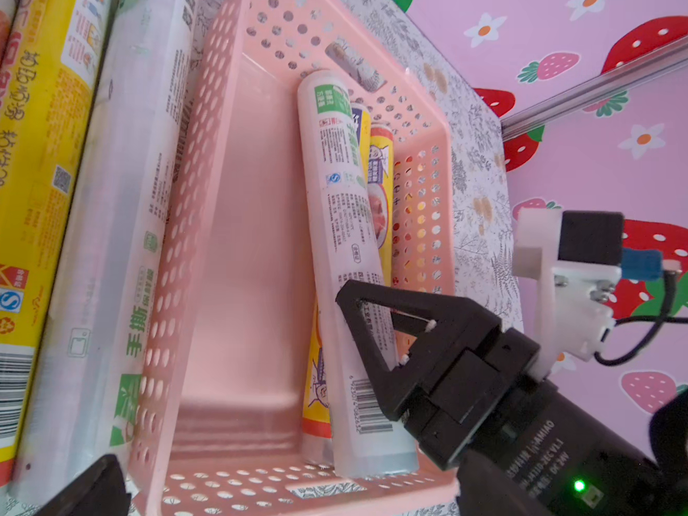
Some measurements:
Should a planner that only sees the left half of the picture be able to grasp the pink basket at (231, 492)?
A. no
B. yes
B
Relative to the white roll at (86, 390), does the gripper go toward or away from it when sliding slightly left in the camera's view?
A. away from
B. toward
B
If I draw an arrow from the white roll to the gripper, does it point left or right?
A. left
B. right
B
